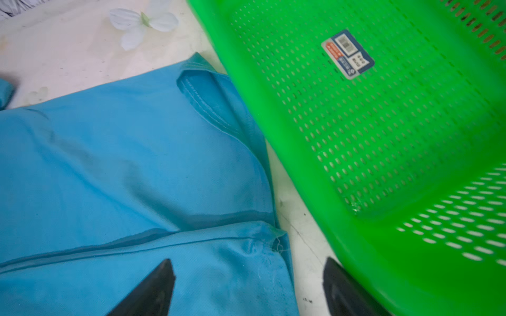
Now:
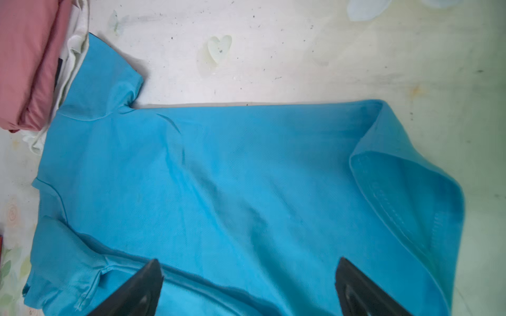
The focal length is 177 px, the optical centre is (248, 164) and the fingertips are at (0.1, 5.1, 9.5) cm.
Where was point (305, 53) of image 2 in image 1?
[103, 78]
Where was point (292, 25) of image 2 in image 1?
[90, 65]
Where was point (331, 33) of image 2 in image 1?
[116, 61]
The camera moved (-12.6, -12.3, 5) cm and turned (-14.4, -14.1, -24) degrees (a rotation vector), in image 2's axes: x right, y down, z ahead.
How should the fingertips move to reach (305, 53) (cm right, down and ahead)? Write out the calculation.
Same point in image 1: (103, 78)
Lens distortion: small
Without the rotation = (103, 78) rotated by (14.4, 14.1, 24) degrees = (199, -17)
Disparity in x = 199 - 305 = -106 px
Pixels from centre = 199 - 248 = -49 px
Depth = (focal length * move right - pixels from centre * move ahead) / disparity = (177 * (-12.6) - (-49) * 5) / (-106) = (-2230.2 - (-245)) / (-106) = -1985.2 / (-106) = 18.7 cm
Right of the camera ~ 6.1 cm
Down from the camera ~ -11.1 cm
From the fingertips = (right, down, depth) - fingertips = (6.1, -11.1, 18.7) - (0.1, 5.1, 9.5) = (6.0, -16.2, 9.2) cm
Between the fingers? no
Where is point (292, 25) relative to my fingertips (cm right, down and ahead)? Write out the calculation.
Same point in image 1: (90, 65)
Lens distortion: small
Without the rotation = (90, 65) rotated by (14.4, 14.1, 24) degrees = (192, -36)
Disparity in x = 192 - 292 = -100 px
Pixels from centre = 192 - 248 = -56 px
Depth = (focal length * move right - pixels from centre * move ahead) / disparity = (177 * (-12.6) - (-56) * 5) / (-100) = (-2230.2 - (-280)) / (-100) = -1950.2 / (-100) = 19.5 cm
Right of the camera ~ 4.9 cm
Down from the camera ~ -14.3 cm
From the fingertips = (right, down, depth) - fingertips = (4.9, -14.3, 19.5) - (0.1, 5.1, 9.5) = (4.8, -19.4, 10.0) cm
Between the fingers? no
